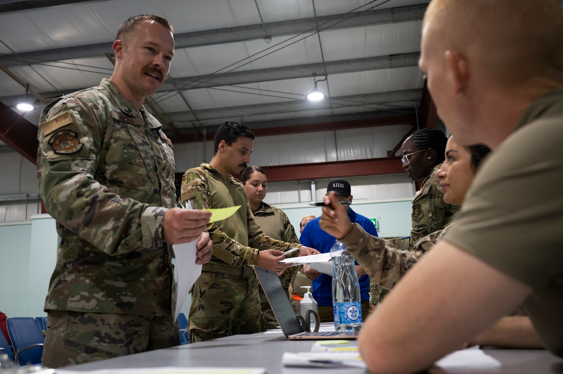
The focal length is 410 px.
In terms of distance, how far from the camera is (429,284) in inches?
21.1

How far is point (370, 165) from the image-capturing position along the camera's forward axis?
8.45 meters

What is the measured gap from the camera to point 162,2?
17.2 ft

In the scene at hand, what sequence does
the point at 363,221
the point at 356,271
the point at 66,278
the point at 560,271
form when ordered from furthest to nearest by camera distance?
the point at 363,221 > the point at 356,271 > the point at 66,278 > the point at 560,271

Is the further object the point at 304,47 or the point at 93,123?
the point at 304,47

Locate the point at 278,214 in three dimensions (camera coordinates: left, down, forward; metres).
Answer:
(0.03, 0.26, 3.90)

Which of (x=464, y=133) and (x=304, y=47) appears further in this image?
(x=304, y=47)

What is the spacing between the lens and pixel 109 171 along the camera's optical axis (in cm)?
139

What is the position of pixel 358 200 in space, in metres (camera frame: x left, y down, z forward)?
(-1.44, 0.25, 7.73)

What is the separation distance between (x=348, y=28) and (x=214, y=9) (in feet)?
6.42

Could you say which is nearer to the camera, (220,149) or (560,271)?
(560,271)

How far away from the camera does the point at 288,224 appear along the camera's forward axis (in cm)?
388

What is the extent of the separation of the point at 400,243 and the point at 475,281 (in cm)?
260

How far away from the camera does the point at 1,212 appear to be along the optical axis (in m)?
9.70

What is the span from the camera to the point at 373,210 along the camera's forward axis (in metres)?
7.64

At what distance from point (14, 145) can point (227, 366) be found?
8.43 m

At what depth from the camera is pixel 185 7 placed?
5.41 meters

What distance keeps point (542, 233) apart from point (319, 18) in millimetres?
5840

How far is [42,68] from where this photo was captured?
22.5 feet

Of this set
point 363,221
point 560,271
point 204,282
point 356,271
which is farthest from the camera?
point 363,221

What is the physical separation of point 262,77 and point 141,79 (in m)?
5.65

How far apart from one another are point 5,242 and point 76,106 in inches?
359

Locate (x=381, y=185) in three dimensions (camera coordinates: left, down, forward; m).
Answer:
(-2.12, -0.04, 8.79)
